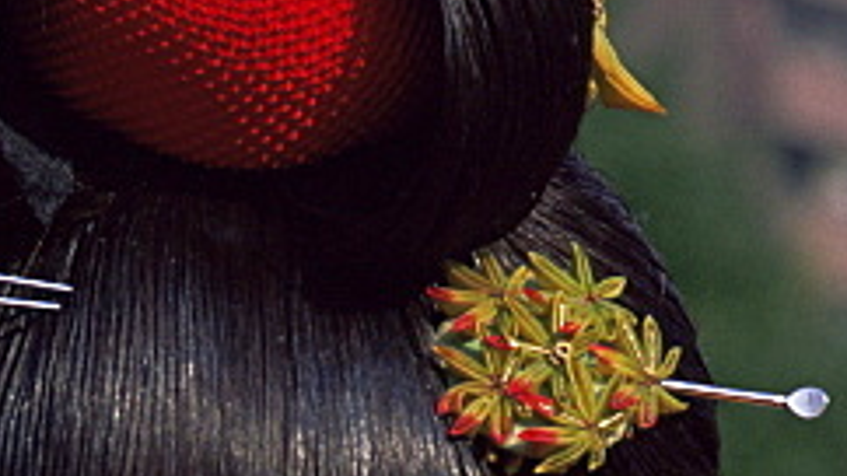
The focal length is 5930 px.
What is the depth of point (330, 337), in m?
1.363
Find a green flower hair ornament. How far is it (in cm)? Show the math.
Position in the image: (547, 362)
Endpoints: (432, 302), (684, 411)
Size in the image = √((684 − 432)² + (411 − 302)²) = 275 px
Real size ≈ 6.4 cm
Distance from the camera = focal length × real size ÷ size in the image = 5930 × 6.4 ÷ 275 = 138.0 cm
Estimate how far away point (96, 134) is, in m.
1.363
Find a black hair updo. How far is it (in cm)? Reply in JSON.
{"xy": [155, 449], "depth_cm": 133.9}
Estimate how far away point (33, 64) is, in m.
1.364
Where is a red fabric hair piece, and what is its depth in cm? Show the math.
Position in the image: (222, 43)
Endpoints: (12, 12), (432, 75)
Size in the image = √((432 − 12)² + (75 − 12)²) = 425 px
Real size ≈ 9.7 cm
Distance from the camera = focal length × real size ÷ size in the image = 5930 × 9.7 ÷ 425 = 135.3 cm
